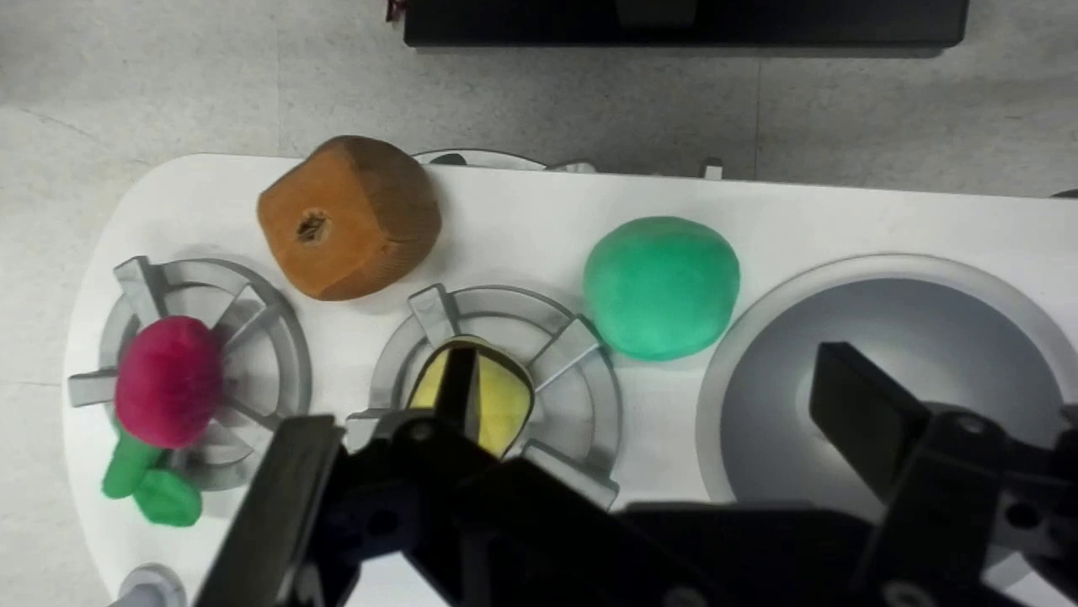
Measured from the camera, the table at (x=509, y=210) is 32.4 centimetres away.
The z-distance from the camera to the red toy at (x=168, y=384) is 30.9 centimetres.
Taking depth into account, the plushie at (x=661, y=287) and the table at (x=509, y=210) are 10.4 centimetres apart.
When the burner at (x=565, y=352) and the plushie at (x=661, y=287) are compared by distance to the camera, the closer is the plushie.
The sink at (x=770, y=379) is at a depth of 30.0 centimetres.
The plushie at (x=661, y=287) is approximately 6.7 centimetres in width.
